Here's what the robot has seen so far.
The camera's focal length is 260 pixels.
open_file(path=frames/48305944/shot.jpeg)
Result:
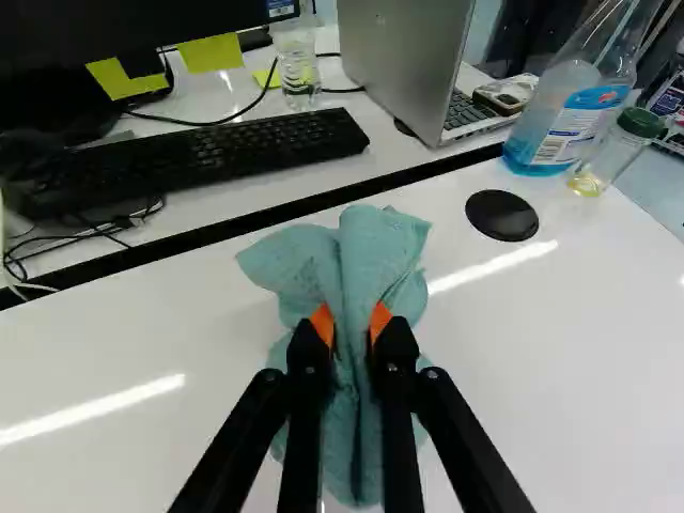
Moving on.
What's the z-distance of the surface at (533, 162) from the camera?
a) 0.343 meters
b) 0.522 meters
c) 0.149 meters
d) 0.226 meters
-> a)
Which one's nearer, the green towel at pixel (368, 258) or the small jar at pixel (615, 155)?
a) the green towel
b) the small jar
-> a)
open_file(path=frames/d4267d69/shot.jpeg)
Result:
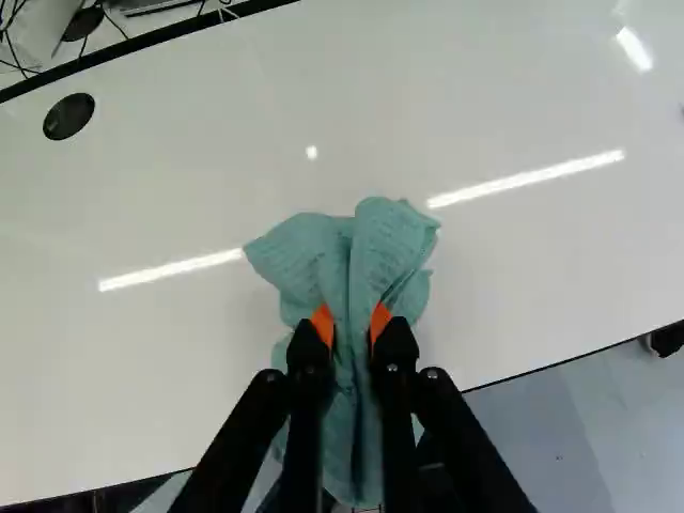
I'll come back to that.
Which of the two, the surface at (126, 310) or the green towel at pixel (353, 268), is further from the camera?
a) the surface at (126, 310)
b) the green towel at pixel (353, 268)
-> a)
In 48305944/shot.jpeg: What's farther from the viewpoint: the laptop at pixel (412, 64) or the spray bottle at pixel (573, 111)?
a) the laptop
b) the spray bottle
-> a)
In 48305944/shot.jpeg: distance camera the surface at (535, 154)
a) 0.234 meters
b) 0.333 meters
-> b)
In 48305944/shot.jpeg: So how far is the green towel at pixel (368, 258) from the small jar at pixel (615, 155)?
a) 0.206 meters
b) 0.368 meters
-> b)
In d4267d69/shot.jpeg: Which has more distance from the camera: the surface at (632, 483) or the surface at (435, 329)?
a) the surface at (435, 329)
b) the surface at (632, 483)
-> b)
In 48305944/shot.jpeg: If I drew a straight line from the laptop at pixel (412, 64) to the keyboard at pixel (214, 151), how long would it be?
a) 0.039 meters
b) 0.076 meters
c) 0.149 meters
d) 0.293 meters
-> d)
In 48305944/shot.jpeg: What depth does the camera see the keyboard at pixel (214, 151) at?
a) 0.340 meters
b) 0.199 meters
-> a)
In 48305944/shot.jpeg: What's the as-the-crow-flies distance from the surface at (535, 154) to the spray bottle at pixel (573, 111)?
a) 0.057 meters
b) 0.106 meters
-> a)
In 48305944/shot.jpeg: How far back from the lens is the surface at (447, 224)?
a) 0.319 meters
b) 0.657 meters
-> a)
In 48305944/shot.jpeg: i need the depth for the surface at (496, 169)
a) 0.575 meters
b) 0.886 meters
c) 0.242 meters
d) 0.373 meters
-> d)
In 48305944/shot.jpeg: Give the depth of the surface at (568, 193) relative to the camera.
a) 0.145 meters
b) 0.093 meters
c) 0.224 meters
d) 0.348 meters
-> d)
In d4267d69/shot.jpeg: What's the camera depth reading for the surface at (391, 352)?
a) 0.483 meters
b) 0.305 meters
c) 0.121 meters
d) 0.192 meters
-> c)
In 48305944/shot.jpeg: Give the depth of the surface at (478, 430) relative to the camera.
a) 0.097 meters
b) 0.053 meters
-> a)
